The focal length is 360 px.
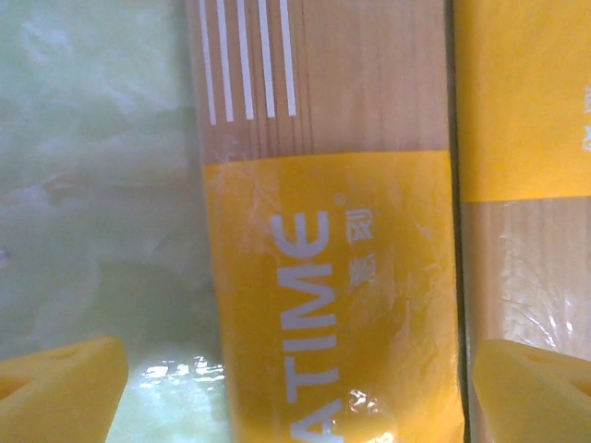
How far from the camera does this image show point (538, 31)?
12.3cm

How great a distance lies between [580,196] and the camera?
0.424 ft

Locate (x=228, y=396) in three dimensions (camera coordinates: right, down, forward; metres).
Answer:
(-0.021, 0.056, 0.115)

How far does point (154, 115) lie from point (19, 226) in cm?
5.1

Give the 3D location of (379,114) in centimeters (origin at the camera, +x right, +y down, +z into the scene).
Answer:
(2.5, -3.1, 10.6)

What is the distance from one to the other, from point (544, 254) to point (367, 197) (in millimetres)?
76

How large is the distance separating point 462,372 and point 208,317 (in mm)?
96

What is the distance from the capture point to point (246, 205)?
0.100 metres

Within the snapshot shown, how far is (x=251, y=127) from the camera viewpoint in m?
0.098

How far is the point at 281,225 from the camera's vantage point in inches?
3.89

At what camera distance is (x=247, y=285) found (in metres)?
0.102

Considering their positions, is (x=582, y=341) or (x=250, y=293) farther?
(x=582, y=341)

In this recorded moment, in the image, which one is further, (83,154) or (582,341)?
(582,341)

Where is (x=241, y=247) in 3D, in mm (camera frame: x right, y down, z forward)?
(-15, 7, 101)

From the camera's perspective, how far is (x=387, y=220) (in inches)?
4.21

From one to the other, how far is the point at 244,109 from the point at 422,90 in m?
0.057

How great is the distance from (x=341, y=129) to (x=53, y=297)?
0.324ft

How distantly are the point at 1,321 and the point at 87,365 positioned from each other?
0.046 metres

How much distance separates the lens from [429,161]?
116mm

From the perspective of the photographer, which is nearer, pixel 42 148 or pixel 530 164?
pixel 42 148

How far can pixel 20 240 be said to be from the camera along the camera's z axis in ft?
0.344
